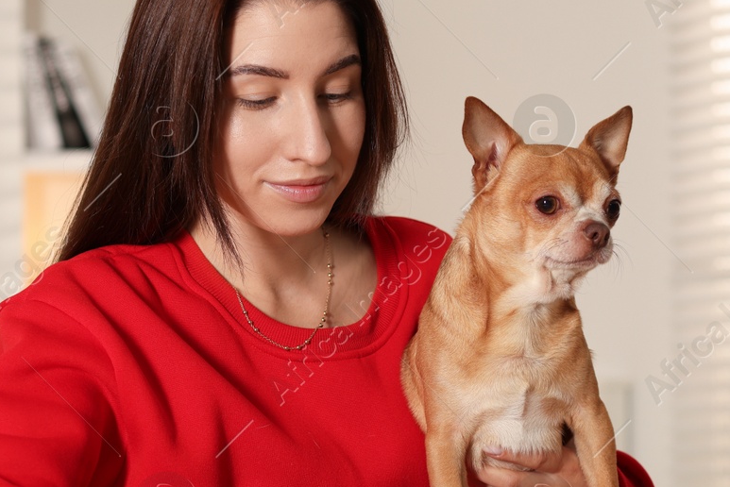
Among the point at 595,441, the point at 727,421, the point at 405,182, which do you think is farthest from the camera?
the point at 405,182

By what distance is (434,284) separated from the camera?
160 cm

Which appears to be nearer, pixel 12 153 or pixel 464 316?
pixel 464 316

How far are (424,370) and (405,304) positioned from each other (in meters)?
0.21

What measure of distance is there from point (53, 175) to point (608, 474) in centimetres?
286

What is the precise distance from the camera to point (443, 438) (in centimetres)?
146

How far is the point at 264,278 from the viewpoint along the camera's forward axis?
1.65 m

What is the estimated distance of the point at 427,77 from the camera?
4.21m

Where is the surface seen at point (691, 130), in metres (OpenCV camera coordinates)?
(0.85, -0.29, 3.38)

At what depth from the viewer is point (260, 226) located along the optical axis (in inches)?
63.9

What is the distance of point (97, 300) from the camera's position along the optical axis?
1448 mm

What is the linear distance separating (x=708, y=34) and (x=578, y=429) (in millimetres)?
2105

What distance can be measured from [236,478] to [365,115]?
0.51 m

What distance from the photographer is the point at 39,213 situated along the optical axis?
400 centimetres

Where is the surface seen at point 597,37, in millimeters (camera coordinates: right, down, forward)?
(640, -567, 3594)

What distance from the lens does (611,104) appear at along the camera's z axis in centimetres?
356

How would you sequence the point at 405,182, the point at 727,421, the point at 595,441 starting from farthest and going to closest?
the point at 405,182
the point at 727,421
the point at 595,441

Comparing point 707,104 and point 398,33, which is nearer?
point 707,104

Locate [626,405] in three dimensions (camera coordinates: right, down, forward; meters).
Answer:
(0.72, 0.44, 3.52)

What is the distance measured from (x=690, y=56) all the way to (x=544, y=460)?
214 centimetres

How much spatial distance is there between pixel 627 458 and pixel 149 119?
752 millimetres

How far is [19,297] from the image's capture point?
56.5 inches

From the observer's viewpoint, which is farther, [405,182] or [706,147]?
[405,182]
